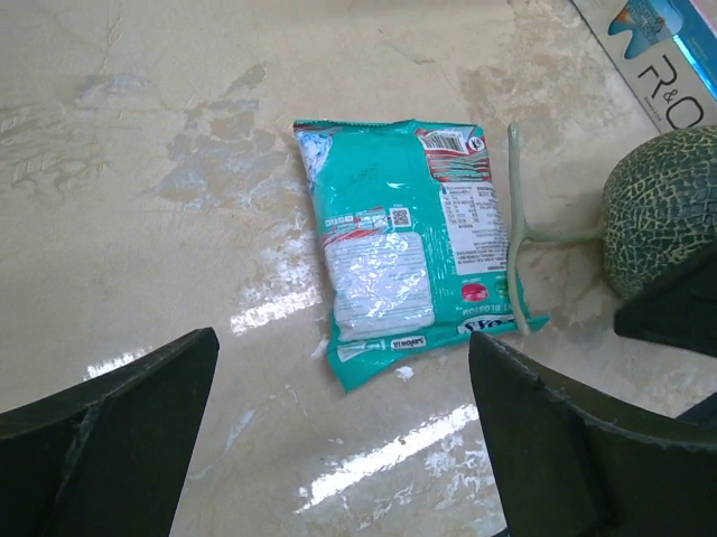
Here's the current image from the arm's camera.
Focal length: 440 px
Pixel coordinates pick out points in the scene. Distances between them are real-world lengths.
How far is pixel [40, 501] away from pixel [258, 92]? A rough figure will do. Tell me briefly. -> roughly 279 millimeters
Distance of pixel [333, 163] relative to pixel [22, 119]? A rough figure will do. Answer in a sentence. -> The distance is about 187 millimeters.
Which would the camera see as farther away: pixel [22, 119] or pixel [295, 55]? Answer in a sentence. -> Pixel [295, 55] is farther.
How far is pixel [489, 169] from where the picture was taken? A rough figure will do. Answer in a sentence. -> Its depth is about 293 millimeters.
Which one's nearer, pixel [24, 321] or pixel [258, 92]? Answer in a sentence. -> Pixel [24, 321] is nearer.
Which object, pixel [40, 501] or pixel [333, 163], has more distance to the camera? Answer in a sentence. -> I think pixel [333, 163].
